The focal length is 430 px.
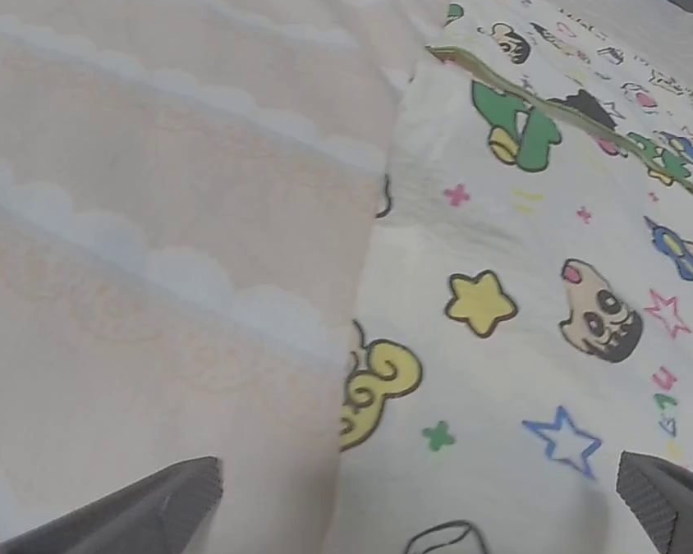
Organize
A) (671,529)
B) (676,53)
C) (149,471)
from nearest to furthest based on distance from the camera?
(671,529) < (149,471) < (676,53)

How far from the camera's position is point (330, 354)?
119mm

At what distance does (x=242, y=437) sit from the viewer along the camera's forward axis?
0.103 m

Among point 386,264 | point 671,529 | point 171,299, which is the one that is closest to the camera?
point 671,529

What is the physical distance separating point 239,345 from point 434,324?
0.189ft

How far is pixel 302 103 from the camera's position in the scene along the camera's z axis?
17.5cm

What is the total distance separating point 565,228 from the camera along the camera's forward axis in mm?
153

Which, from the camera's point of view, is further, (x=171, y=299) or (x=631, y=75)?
(x=631, y=75)

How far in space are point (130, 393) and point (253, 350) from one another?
0.034m

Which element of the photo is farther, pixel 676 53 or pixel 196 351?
pixel 676 53

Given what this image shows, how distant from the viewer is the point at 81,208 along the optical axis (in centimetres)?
12.6

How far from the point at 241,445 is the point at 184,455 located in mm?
14

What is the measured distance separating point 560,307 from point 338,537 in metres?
0.104

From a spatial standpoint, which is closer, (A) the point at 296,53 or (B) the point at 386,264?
(B) the point at 386,264

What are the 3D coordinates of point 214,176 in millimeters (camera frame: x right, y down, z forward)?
(-46, -34, 143)

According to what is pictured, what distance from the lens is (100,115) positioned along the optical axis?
0.149m

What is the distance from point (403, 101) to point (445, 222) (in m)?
0.074

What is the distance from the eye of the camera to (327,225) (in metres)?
0.142

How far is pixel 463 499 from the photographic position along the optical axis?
0.104 m

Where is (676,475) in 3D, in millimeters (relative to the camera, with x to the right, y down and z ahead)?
(68, 43, 68)

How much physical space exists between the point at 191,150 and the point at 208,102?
0.030m

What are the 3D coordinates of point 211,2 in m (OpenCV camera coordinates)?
(-0.081, -0.153, 0.212)

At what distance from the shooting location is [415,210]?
0.150 metres
